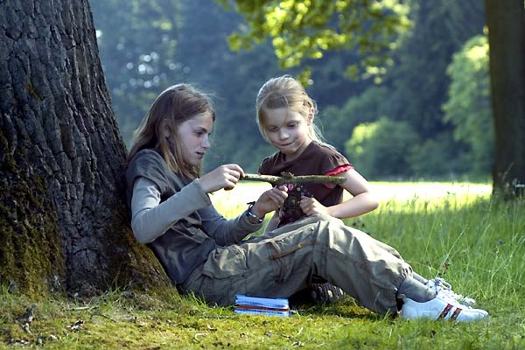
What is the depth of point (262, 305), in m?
8.867
